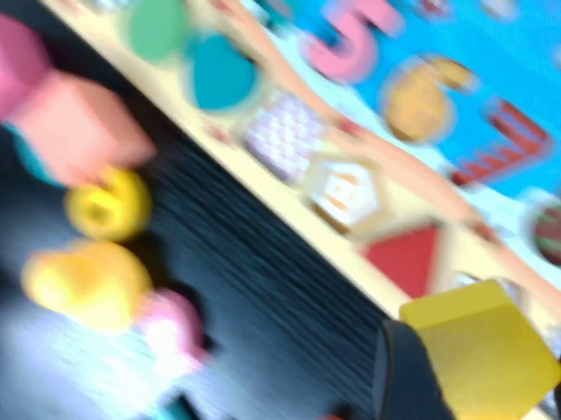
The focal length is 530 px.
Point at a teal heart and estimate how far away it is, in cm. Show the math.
Location: (224, 76)
Endpoints: (219, 34), (228, 107)
Size in the image = sqrt((228 - 219)^2 + (107 - 34)^2) = 74 px
Actual size ≈ 3.1 cm
Distance from the camera = focal length * actual size / size in the image = 530 * 3.1 / 74 = 22.2 cm
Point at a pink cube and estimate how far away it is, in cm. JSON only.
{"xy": [76, 124], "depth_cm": 24.3}
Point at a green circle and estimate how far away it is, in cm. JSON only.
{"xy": [156, 24], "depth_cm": 23.9}
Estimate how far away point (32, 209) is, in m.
0.284
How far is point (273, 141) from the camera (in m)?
0.228
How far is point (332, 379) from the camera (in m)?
0.238
